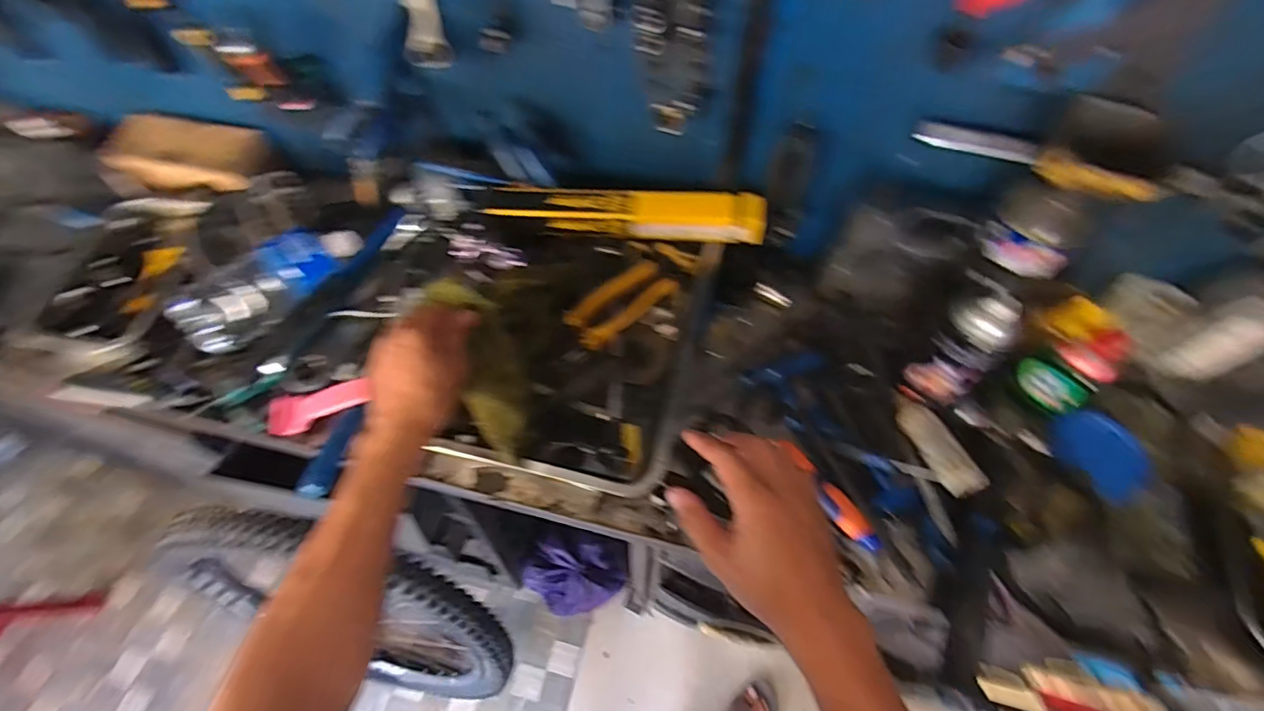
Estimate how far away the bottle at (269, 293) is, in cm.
69.8
